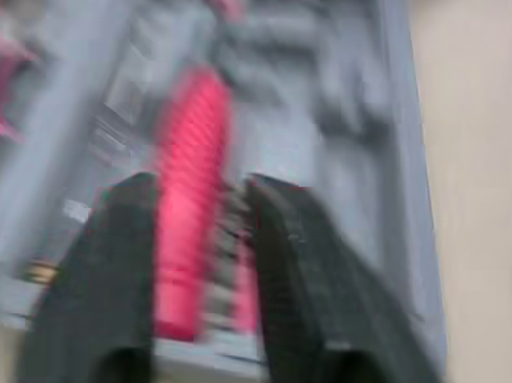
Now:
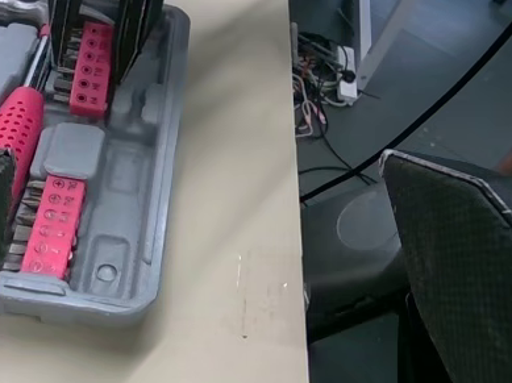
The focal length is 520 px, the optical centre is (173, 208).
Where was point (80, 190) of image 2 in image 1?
hidden
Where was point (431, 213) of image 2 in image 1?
on the gripper
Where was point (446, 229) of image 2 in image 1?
on the gripper
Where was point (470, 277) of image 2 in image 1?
on the gripper
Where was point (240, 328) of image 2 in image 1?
out of view
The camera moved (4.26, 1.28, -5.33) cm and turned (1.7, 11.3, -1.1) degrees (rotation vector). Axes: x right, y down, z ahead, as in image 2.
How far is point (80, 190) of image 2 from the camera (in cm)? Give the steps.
Same point in image 1: hidden, so can't triangulate
Depth ≈ 20.7 cm
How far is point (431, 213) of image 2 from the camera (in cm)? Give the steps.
Same point in image 1: it moves with the camera, so can't triangulate
Depth ≈ 8.2 cm
